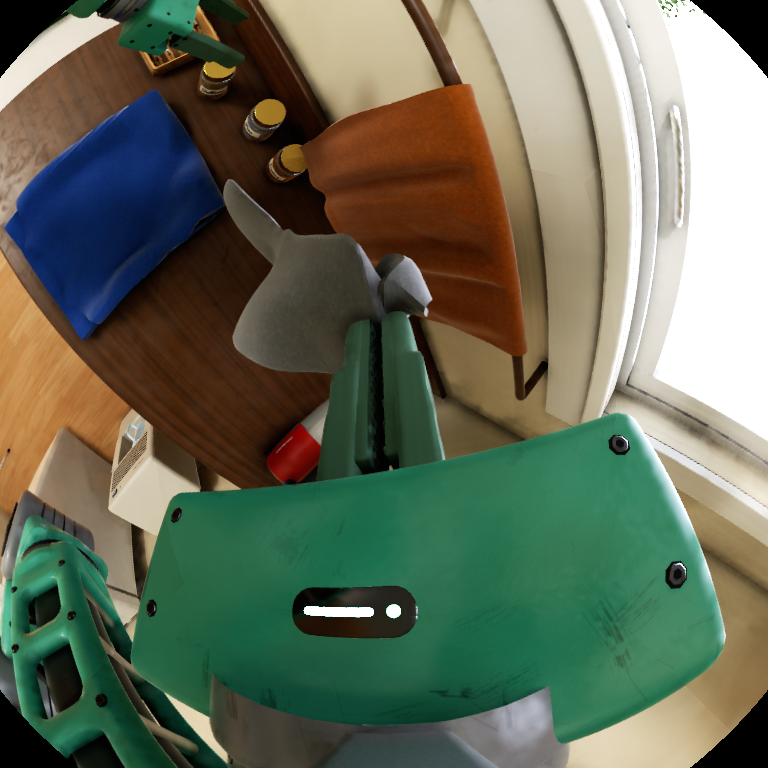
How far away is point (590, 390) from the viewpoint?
35.8 centimetres

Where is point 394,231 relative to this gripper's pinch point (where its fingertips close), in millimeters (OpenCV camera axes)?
(15, -166, 208)

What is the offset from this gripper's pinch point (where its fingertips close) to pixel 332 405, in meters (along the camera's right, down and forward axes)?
(-0.015, 0.039, -0.055)

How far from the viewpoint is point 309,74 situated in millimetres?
284

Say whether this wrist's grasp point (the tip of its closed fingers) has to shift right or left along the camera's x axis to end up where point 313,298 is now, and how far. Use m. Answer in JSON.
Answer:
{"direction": "left", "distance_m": 0.034}

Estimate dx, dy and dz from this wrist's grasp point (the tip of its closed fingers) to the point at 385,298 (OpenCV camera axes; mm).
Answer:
(1, -3, -24)

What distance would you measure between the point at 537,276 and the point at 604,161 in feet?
0.65

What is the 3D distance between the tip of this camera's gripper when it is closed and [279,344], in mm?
62

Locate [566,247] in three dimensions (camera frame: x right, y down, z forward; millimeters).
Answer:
(204, -153, 263)

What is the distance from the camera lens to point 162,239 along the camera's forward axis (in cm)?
34.0

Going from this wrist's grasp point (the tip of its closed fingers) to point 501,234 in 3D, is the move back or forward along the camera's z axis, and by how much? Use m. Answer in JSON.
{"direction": "forward", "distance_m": 0.094}

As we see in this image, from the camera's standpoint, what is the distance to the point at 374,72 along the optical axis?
0.23 metres

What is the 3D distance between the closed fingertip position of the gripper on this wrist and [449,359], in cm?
58.5

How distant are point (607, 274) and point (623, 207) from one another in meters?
0.08

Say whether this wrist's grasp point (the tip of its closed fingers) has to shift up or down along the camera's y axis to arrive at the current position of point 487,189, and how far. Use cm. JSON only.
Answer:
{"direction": "up", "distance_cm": 13.7}

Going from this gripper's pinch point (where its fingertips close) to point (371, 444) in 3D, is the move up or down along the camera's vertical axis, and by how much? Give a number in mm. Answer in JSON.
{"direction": "down", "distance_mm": 48}

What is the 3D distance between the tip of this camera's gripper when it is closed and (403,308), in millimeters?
22

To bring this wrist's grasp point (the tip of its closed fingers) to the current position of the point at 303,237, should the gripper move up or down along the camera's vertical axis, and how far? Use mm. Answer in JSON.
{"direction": "up", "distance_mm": 55}

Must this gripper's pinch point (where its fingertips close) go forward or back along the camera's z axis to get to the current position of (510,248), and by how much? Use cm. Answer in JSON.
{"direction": "forward", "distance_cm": 10.5}

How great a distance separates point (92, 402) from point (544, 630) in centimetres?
172.5
